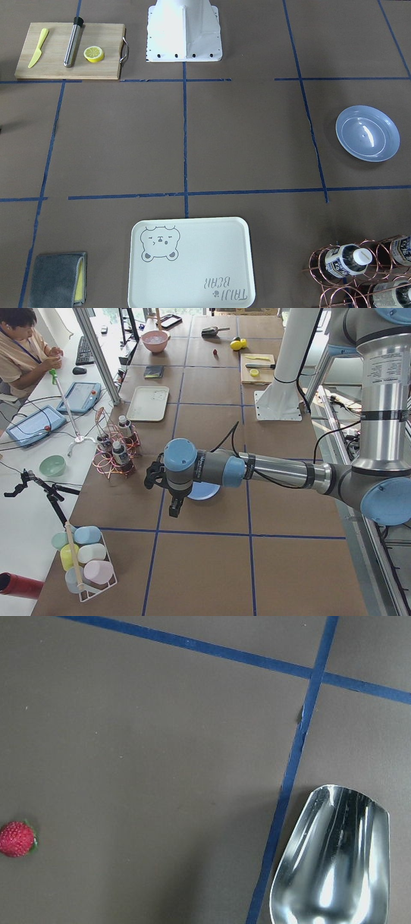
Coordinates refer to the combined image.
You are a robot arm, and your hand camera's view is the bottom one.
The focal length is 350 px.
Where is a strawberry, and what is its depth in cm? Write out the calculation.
Pixel: (15, 839)
Opposite edges: (4, 825), (27, 853)
Apparent size = √((27 - 4)² + (853 - 825)²) = 36 px
Physical size ≈ 3.2 cm
Distance = focal length × physical size / apparent size = 350 × 3.2 / 36 = 31.1 cm
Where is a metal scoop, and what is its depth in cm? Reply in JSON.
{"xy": [330, 878], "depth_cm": 30.4}
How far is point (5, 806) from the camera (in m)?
0.336
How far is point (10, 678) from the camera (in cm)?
33.1
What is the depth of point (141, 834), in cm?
33.1
